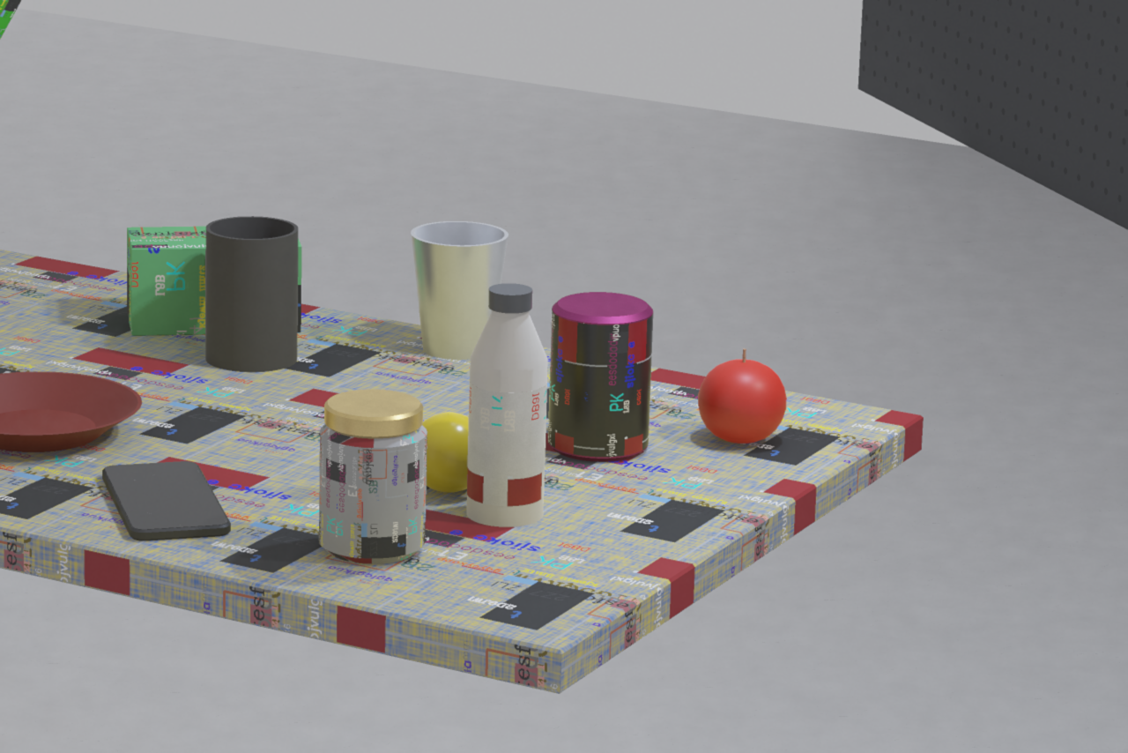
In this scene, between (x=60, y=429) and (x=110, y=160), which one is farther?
(x=110, y=160)

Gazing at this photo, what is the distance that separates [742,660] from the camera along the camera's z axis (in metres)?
4.719

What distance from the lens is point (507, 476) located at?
262.7 cm

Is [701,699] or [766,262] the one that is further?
[766,262]

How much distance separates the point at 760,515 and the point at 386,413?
30.2cm

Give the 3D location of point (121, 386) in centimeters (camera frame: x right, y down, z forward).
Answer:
(-33.0, 0.8, 284.6)

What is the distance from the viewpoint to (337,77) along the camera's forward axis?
7.796 metres

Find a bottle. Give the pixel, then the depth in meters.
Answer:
(507, 414), 2.614 meters

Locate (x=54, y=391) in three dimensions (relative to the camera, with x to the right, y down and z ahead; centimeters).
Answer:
(-38.2, 1.2, 286.1)

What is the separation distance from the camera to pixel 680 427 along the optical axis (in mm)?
2866

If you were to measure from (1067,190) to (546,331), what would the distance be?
135.6cm

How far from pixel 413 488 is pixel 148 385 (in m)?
0.440

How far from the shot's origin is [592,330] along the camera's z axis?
2748 mm

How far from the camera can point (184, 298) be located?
305.0 cm

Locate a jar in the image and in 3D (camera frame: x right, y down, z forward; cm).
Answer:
[373,476], at (-12.7, 6.6, 253.4)

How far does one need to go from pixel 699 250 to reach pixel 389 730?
224.1 cm

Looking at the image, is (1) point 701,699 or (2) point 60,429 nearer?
(2) point 60,429

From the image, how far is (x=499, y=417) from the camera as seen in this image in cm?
261.5

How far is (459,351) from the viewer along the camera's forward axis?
3013 mm
